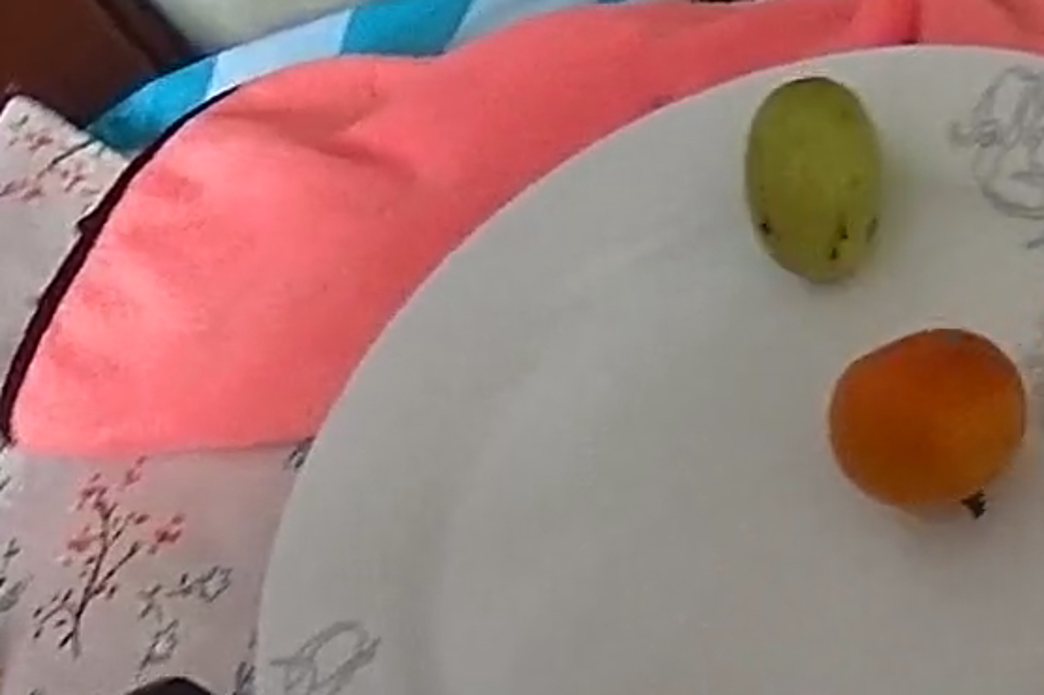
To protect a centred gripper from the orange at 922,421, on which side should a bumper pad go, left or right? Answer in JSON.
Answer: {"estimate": "right"}
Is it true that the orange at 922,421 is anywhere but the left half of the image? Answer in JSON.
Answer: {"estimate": "yes"}
